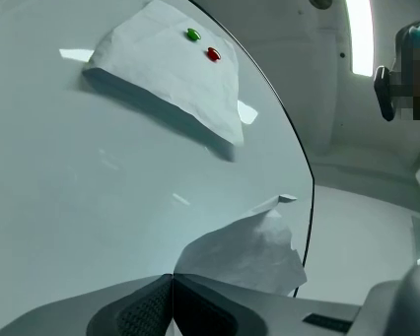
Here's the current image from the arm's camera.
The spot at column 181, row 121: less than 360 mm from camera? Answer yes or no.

yes

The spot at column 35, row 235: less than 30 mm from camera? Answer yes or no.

no

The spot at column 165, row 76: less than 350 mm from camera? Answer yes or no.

yes

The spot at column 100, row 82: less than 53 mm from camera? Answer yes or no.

no

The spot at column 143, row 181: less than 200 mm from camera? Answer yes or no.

yes

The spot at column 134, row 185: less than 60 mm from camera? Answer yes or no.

no

